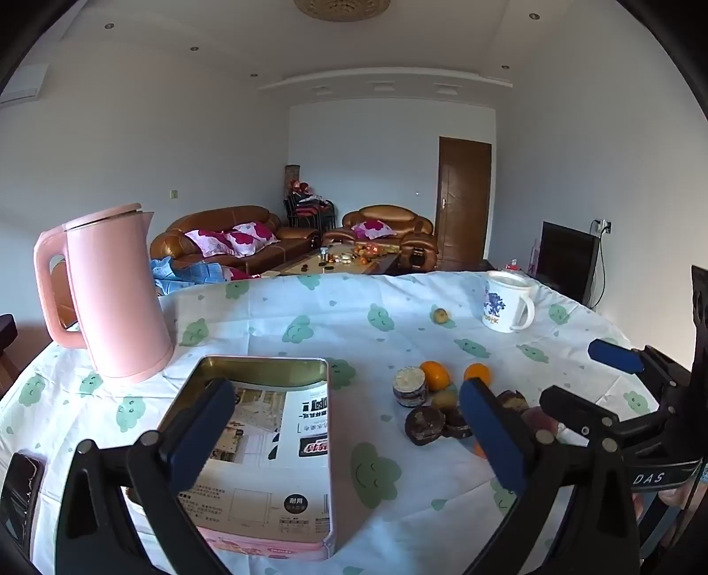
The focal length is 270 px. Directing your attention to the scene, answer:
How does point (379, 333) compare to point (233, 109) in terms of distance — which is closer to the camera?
point (379, 333)

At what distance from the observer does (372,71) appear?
266.3 centimetres

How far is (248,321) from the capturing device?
0.426 meters

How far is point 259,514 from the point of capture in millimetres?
153

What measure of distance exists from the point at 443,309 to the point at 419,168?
13.588ft

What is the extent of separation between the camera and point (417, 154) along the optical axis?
3789 mm

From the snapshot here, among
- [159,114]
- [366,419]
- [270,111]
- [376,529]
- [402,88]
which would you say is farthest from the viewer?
[270,111]

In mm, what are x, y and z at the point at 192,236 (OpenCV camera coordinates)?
(-1465, -625, 2222)

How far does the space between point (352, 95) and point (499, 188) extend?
2.812 m

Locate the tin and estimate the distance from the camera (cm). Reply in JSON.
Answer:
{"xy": [265, 446], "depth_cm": 22.1}

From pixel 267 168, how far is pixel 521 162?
12.011ft

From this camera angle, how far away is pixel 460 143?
3539 millimetres

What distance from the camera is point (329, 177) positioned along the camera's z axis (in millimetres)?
4274

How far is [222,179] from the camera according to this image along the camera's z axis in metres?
2.959

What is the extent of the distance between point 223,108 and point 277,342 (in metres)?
3.679

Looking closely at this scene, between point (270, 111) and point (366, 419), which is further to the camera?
point (270, 111)

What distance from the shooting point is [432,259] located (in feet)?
10.766

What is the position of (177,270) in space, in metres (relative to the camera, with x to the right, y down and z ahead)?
(-0.925, -0.173, 1.266)
